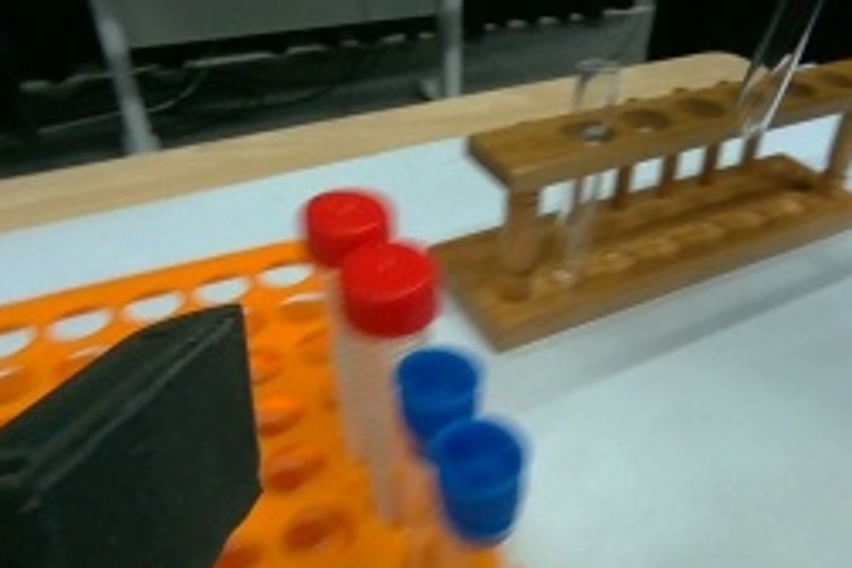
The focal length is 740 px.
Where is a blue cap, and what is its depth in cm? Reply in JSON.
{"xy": [478, 451], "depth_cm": 12.4}
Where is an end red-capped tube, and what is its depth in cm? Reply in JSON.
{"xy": [387, 268], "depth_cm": 14.8}
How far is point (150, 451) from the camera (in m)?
0.069
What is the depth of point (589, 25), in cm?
261.2
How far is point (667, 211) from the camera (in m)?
0.387
